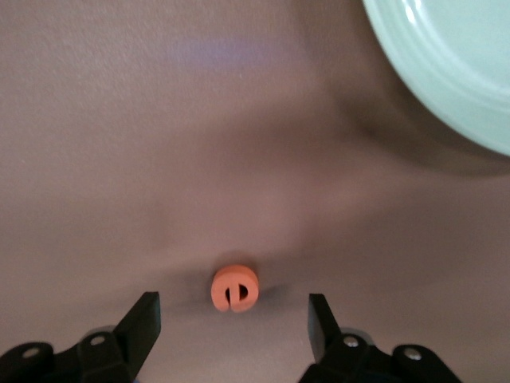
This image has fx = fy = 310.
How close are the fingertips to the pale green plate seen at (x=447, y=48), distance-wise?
Roughly 15.5 centimetres
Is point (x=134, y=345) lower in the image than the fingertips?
Yes
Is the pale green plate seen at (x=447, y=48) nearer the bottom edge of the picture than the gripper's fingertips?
No
